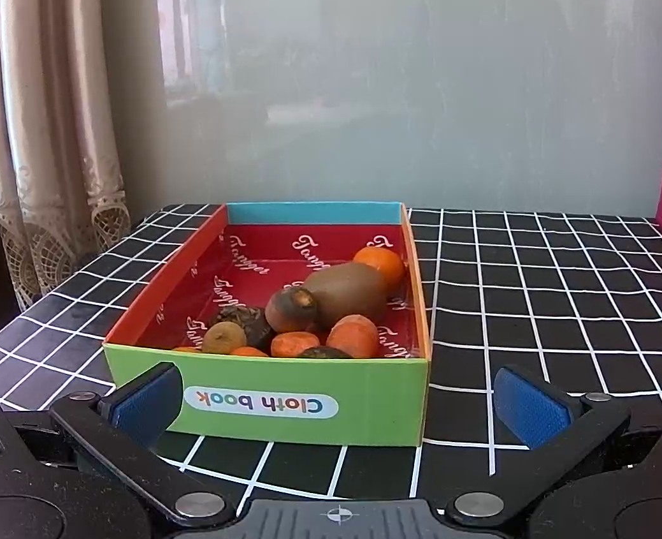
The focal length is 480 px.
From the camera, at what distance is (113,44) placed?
0.620m

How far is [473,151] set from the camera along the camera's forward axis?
1.892ft

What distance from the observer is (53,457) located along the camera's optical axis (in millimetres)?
81

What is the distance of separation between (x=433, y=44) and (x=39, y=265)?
0.619 meters

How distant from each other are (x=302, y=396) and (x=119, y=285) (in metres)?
0.275

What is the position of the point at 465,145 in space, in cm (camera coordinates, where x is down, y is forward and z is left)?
(-15.7, 57.6, -17.1)

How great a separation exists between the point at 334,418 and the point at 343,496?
1.55 inches

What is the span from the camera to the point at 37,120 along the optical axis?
0.545m

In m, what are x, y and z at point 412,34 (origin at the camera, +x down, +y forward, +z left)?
(-0.291, 0.536, -0.101)

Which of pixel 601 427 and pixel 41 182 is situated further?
pixel 41 182

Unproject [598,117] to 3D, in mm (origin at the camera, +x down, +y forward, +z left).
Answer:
(-192, 518, -342)

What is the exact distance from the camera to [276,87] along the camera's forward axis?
1.972 feet

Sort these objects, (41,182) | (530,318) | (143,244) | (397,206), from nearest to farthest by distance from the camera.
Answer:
(530,318), (397,206), (143,244), (41,182)

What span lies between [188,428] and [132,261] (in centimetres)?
27.8

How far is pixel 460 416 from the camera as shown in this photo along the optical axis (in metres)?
0.255

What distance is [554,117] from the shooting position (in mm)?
534

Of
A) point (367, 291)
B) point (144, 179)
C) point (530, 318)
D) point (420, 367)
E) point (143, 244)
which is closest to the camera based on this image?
point (420, 367)

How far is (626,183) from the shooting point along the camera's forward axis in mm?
540

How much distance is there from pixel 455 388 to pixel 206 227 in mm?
238

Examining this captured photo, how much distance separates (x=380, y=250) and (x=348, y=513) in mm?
315

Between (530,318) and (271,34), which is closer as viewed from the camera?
(530,318)

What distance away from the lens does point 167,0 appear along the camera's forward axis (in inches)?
22.77

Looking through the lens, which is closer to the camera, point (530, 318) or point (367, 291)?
point (367, 291)
